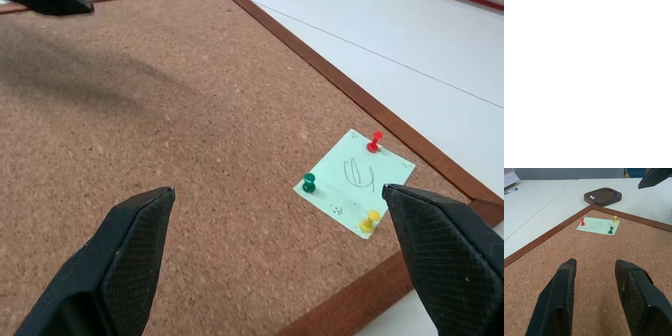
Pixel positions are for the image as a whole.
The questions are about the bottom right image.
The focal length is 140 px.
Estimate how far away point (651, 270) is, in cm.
18.1
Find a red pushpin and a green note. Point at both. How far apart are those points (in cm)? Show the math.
Red pushpin: pixel (582, 222), depth ≈ 27.8 cm
Green note: pixel (597, 226), depth ≈ 27.4 cm
Gap in the image plane ≈ 3.1 cm
Depth gap = 27.8 − 27.4 = 0.4 cm
Distance = √(gap in the image plane² + depth gap²) = √(3.1² + 0.4²) = 3.1 cm
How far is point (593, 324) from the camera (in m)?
0.142
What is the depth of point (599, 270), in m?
0.191
